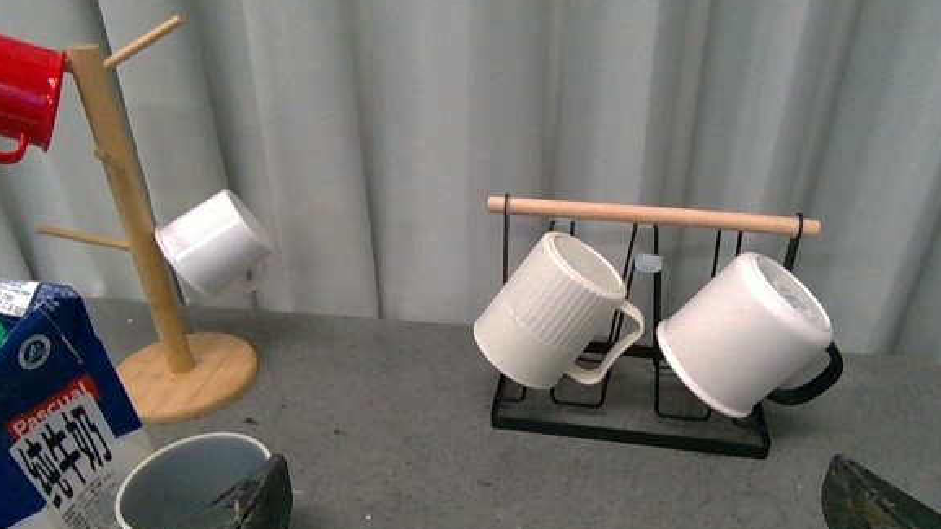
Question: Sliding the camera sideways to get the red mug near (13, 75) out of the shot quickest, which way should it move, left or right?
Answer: Right

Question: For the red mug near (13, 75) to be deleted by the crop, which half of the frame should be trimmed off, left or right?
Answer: Left

